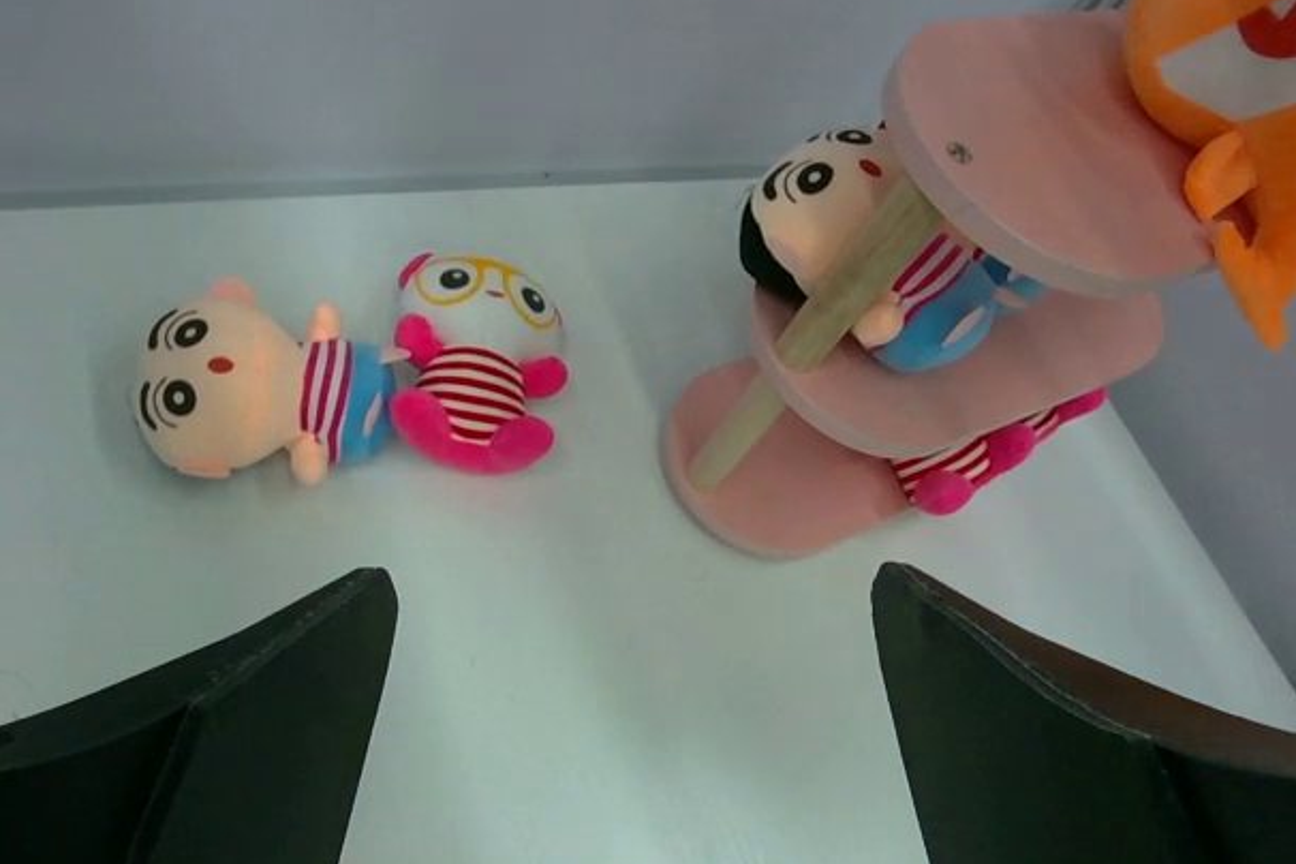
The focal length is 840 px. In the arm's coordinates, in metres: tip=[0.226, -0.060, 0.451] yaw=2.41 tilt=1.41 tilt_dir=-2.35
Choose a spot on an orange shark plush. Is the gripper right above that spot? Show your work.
Orange shark plush: pixel (1209, 28)
Where the gripper would land: (432, 858)
Error right in the picture: about 0.296 m
Error up in the picture: about 0.335 m
Picture right, in the arm's axes = (cos(yaw), sin(yaw)) = (cos(2.41), sin(2.41)) = (-0.744, 0.668)
Picture up, in the arm's axes = (-sin(yaw), cos(yaw)) = (-0.668, -0.744)
Move = error right * picture right + error up * picture up = 0.296 * (-0.744, 0.668) + 0.335 * (-0.668, -0.744) = (-0.444, -0.052) m
New position = tip + move = (0.226, -0.060) + (-0.444, -0.052) = (-0.218, -0.112) m
Length of the move = sqrt((-0.444)^2 + (-0.052)^2) = 0.447 m
Lined up (within 0.02 m)? 0.447 >= 0.02, so no
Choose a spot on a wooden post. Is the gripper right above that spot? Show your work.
Wooden post: pixel (905, 221)
Where the gripper would land: (432, 858)
Error right in the picture: about 0.175 m
Error up in the picture: about 0.265 m
Picture right, in the arm's axes = (cos(yaw), sin(yaw)) = (cos(2.41), sin(2.41)) = (-0.744, 0.668)
Picture up, in the arm's axes = (-sin(yaw), cos(yaw)) = (-0.668, -0.744)
Move = error right * picture right + error up * picture up = 0.175 * (-0.744, 0.668) + 0.265 * (-0.668, -0.744) = (-0.307, -0.080) m
New position = tip + move = (0.226, -0.060) + (-0.307, -0.080) = (-0.081, -0.140) m
Length of the move = sqrt((-0.307)^2 + (-0.080)^2) = 0.317 m
Lined up (within 0.02 m)? 0.317 >= 0.02, so no
